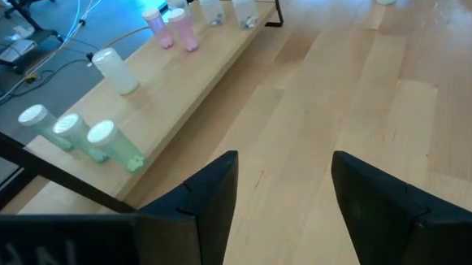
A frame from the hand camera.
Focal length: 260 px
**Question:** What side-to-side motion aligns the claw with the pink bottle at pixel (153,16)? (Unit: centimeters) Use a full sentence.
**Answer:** The left-right offset of the pink bottle at pixel (153,16) with respect to the end effector is 17.7 centimeters to the left.

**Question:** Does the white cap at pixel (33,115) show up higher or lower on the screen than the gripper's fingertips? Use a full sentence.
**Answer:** The white cap at pixel (33,115) is higher in the picture.

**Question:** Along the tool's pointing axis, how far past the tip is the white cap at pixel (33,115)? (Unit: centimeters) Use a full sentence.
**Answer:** Only counting the approach direction, the white cap at pixel (33,115) is forward of the fingertip plane by 18.1 centimeters.

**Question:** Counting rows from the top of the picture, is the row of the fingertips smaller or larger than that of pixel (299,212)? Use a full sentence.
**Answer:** The row number is smaller for the fingertips.

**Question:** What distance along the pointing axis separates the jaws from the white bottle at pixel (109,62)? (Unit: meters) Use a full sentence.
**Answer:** To be level with the white bottle at pixel (109,62), the gripper must still advance 0.263 meters.

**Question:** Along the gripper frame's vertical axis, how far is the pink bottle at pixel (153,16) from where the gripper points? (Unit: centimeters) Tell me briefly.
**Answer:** Shift 6.9 centimeters up.

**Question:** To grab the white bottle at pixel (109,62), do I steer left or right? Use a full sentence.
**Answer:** The lateral correction needed for the white bottle at pixel (109,62) is to the left.

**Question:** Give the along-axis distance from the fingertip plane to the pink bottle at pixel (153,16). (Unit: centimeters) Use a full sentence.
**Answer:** The approach depth from the fingertips to the pink bottle at pixel (153,16) is about 33.5 centimeters.

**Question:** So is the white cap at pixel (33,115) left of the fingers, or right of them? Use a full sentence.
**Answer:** Relative to the gripper, the white cap at pixel (33,115) is on the left.

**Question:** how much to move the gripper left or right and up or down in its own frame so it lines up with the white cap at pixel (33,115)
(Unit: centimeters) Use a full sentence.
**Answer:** The gripper should go 26.8 centimeters to the left and 3.9 centimeters down.

